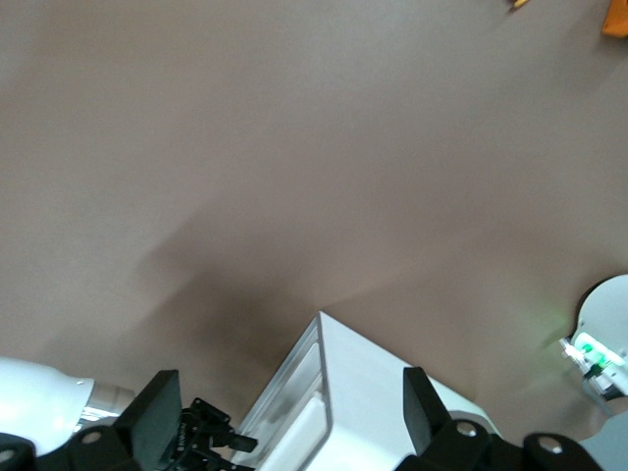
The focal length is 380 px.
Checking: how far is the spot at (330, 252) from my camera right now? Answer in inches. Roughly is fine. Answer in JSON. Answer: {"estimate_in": 24}
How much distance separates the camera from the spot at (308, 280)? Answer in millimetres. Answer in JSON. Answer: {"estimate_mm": 621}
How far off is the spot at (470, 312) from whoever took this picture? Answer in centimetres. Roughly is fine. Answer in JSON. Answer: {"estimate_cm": 65}
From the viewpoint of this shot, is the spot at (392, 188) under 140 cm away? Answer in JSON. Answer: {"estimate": true}
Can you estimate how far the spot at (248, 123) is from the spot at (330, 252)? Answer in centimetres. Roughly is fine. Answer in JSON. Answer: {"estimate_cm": 23}
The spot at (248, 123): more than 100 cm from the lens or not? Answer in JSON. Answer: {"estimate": false}
